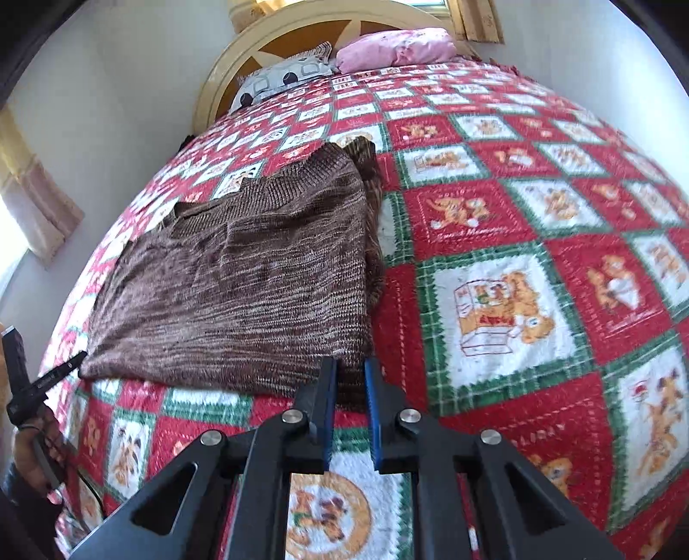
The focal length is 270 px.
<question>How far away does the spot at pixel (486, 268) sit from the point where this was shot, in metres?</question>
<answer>It's 0.14m away.</answer>
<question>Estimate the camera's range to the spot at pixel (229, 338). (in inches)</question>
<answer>The depth is 6in.</answer>
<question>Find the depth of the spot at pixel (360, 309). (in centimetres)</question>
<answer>About 13cm from the camera.</answer>
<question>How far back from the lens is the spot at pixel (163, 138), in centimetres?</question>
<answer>I'd estimate 139cm.</answer>
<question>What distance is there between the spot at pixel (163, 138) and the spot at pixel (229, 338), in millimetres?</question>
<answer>Close to 2200mm.</answer>
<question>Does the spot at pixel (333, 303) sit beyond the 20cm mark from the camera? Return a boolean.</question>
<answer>false</answer>
